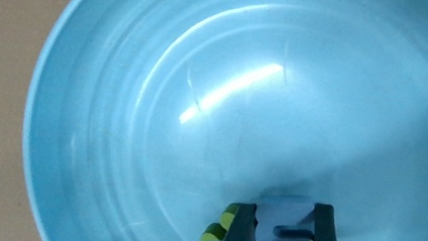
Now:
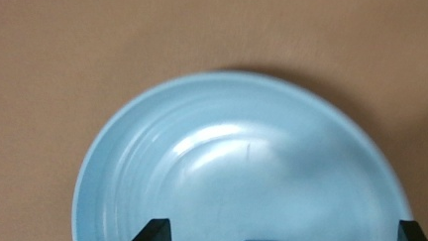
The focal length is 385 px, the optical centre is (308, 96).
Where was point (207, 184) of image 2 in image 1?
[224, 101]
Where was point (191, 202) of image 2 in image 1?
[200, 128]
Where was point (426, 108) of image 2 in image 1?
out of view
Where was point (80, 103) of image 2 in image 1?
out of view
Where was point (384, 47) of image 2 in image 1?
out of view
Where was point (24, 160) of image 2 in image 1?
out of view
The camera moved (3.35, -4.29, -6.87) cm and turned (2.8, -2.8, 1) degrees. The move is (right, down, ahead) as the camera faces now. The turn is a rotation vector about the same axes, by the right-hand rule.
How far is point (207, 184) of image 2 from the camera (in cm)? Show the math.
In image 1: (224, 101)
Lens distortion: small
Corrected for the turn = (224, 101) rotated by (-2.8, 2.8, -1) degrees = (244, 121)
Disparity in y = 121 − 184 = -63 px
Pixels from centre = 121 − 96 = 25 px
Depth = (focal length × move down − pixels from centre × move ahead) ÷ disparity = (385 × (-4.29) − 25 × (-6.87)) ÷ (-63) = (-1651.65 − (-171.75)) ÷ (-63) = -1479.9 ÷ (-63) = 23.5 cm
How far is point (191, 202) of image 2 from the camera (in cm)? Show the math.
In image 1: (200, 128)
Lens distortion: small
Corrected for the turn = (200, 128) rotated by (-2.8, 2.8, -1) degrees = (220, 148)
Disparity in y = 148 − 202 = -54 px
Pixels from centre = 148 − 96 = 52 px
Depth = (focal length × move down − pixels from centre × move ahead) ÷ disparity = (385 × (-4.29) − 52 × (-6.87)) ÷ (-54) = (-1651.65 − (-357.24)) ÷ (-54) = -1294.41 ÷ (-54) = 24.0 cm
